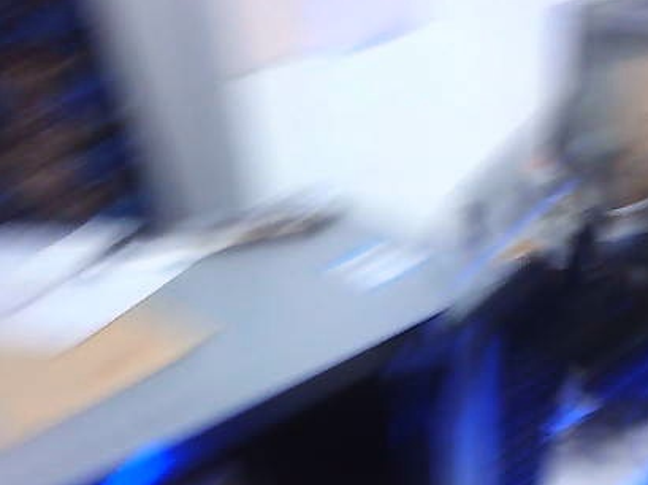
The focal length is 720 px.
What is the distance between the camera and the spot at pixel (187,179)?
Maybe 102.5 centimetres.
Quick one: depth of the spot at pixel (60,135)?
That's 79.9 centimetres.
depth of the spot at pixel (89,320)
Roughly 53.2 centimetres from the viewpoint.
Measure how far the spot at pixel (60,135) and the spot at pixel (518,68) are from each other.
Close to 68.4 centimetres.
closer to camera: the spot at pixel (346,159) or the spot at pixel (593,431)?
Pretty sure it's the spot at pixel (593,431).
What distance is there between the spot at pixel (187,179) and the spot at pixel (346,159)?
roughly 23.2 centimetres
